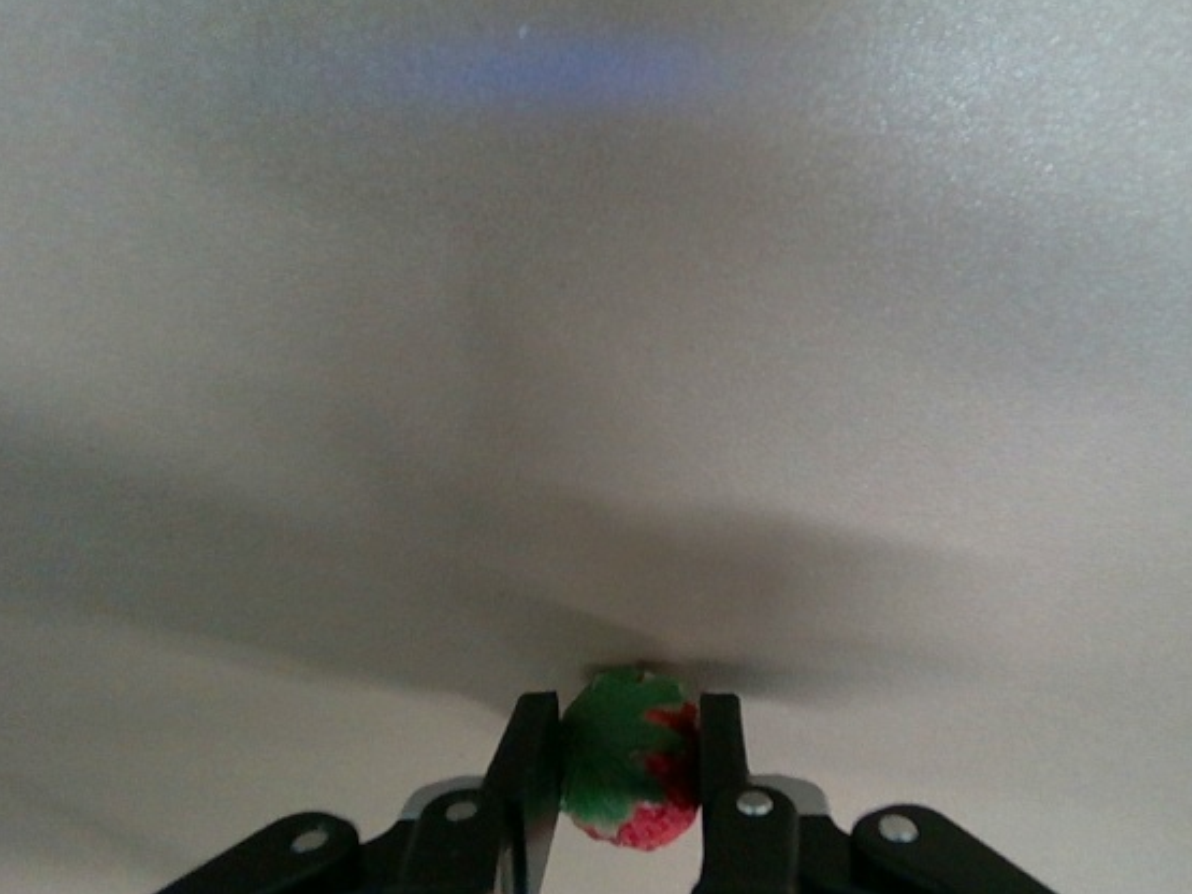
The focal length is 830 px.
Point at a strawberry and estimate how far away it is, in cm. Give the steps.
Position in the image: (632, 723)
Edges: (629, 669), (629, 847)
Span in pixels = 847 − 669 = 178 px
Real span ≈ 3.2 cm
Depth = focal length × real span ÷ span in pixels = 830 × 3.2 ÷ 178 = 14.9 cm
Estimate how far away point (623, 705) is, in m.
0.155
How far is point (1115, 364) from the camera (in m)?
0.133
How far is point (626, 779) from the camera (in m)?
0.147
